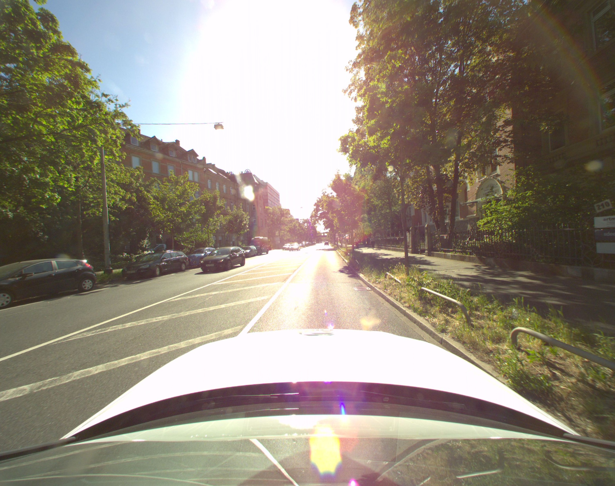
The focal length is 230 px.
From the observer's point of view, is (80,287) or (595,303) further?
(80,287)

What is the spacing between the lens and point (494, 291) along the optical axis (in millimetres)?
5220

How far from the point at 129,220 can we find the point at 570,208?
95.7 feet

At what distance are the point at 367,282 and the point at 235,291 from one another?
4.63 m

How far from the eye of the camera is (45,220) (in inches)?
645

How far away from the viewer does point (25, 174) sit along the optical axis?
11837mm

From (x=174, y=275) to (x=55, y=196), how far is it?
7239 millimetres

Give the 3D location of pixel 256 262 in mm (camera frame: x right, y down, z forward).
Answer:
(-4815, 1751, 19935)

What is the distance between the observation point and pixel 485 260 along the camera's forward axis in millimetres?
9113

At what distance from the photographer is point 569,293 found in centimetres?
464

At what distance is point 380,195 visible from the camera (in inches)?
1322

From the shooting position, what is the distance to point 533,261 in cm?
702

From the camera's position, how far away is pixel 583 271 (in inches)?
221

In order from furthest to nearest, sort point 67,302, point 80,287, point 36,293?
1. point 80,287
2. point 36,293
3. point 67,302

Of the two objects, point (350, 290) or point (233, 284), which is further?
point (233, 284)

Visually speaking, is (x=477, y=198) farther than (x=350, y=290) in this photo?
Yes

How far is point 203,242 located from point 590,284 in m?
31.7

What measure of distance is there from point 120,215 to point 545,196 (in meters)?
30.1

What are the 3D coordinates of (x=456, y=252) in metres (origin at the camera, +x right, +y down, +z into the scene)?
(7.11, 0.53, 11.30)

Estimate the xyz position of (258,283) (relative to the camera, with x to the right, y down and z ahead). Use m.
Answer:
(-2.07, 1.62, 8.98)

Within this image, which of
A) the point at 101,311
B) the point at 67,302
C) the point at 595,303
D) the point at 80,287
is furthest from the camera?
the point at 80,287

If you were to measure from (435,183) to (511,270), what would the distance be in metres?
5.63

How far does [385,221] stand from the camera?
3762cm
